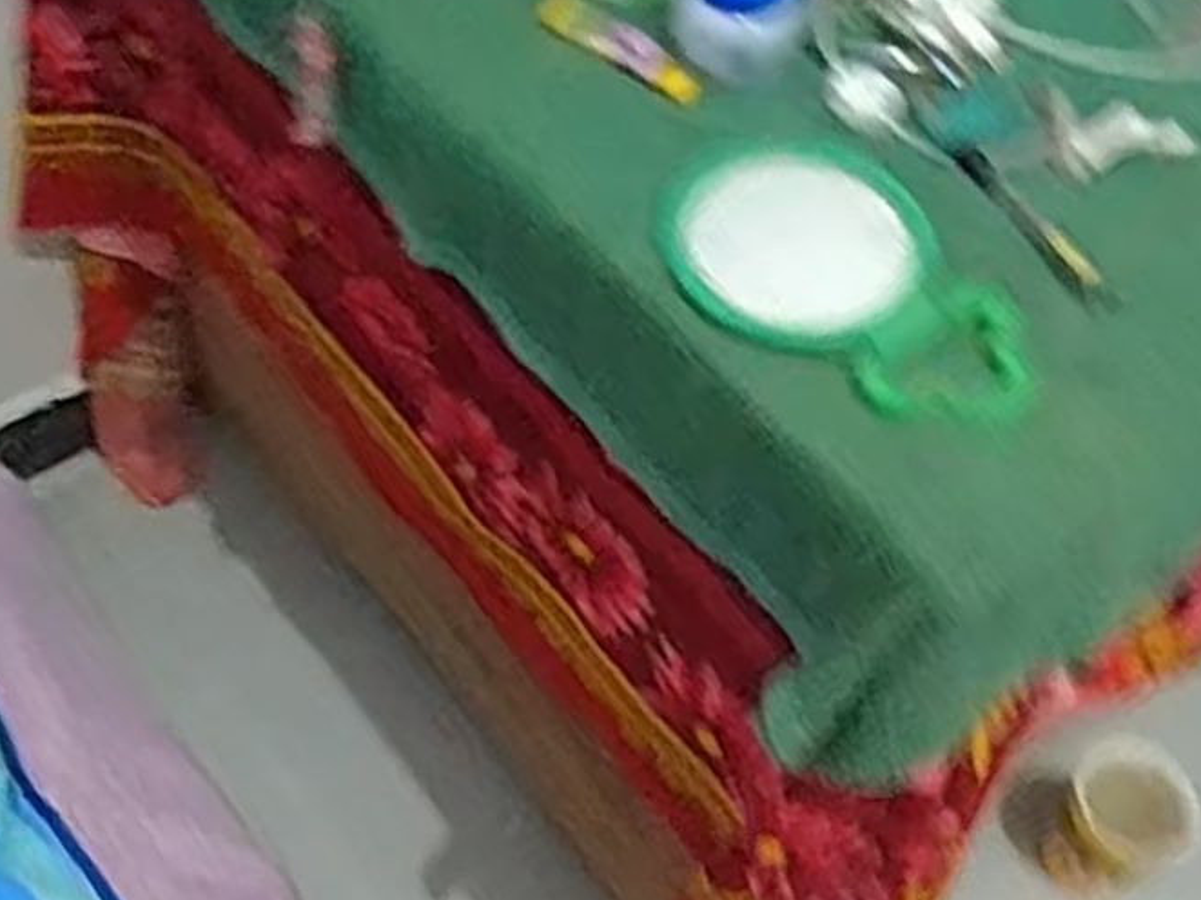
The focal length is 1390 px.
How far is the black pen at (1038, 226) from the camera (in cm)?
62.5
